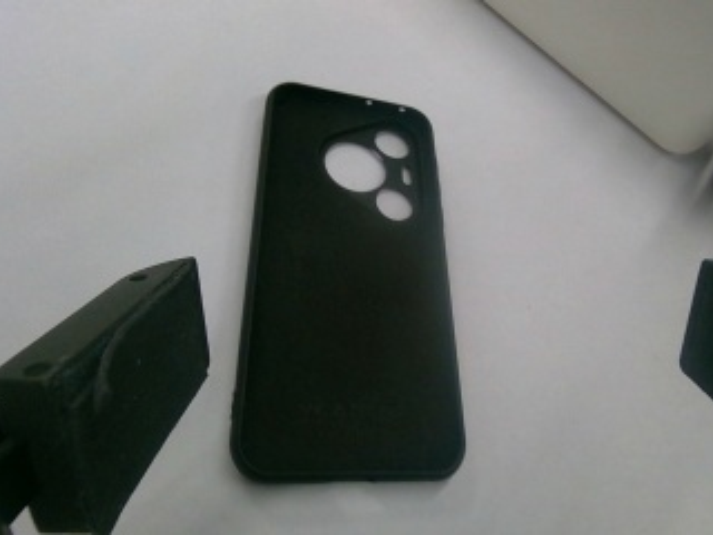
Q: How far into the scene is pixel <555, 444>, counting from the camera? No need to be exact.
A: Pixel <555, 444> sits about 18 cm away.
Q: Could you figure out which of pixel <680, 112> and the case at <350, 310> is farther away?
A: Pixel <680, 112> is further away.
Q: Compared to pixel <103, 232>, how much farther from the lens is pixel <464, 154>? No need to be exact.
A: That's about 7 cm.
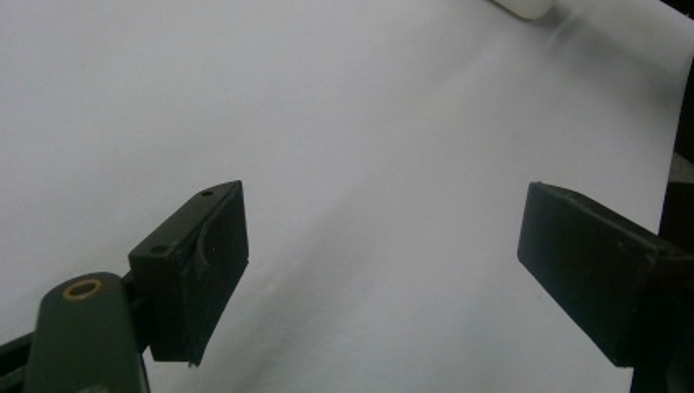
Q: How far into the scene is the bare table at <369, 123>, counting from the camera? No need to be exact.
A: The bare table at <369, 123> sits about 21 cm away.
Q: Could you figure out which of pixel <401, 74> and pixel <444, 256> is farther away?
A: Pixel <401, 74> is further away.
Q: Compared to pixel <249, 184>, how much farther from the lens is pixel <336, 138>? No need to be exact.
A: That's about 3 cm.
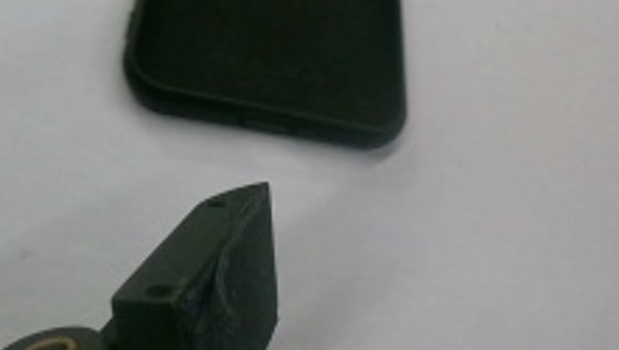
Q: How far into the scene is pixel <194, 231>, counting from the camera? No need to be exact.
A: Pixel <194, 231> sits about 9 cm away.
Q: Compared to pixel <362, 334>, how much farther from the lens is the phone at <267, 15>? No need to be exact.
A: That's about 4 cm.
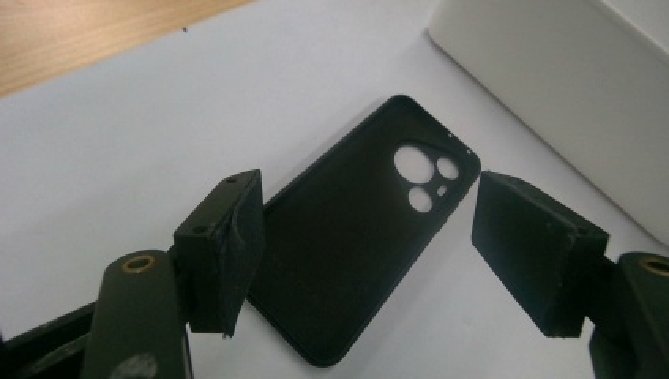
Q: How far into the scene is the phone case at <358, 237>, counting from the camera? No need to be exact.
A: The phone case at <358, 237> sits about 19 cm away.
